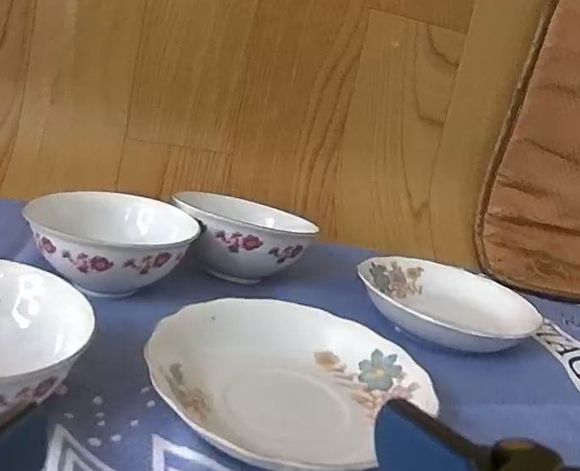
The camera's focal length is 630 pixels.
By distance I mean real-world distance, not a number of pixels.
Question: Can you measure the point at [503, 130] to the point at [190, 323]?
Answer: around 15.2 inches

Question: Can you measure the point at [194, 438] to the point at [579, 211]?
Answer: around 18.8 inches

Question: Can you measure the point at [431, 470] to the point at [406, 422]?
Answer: around 0.6 inches

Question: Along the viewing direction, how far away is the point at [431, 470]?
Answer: around 4.5 inches

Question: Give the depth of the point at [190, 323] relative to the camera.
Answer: around 10.5 inches

